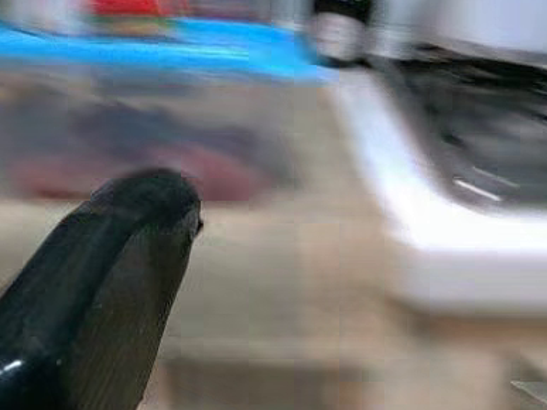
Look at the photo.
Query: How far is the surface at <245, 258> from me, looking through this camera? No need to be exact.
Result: 27 cm.
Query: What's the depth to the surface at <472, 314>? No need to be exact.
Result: 30 cm.
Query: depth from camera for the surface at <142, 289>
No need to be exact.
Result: 8 cm.
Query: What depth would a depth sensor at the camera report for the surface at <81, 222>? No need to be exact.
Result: 8 cm.
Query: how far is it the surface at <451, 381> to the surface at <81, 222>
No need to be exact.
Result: 30 cm.
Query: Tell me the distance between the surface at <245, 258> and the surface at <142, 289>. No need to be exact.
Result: 19 cm.
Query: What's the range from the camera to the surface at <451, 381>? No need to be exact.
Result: 33 cm.
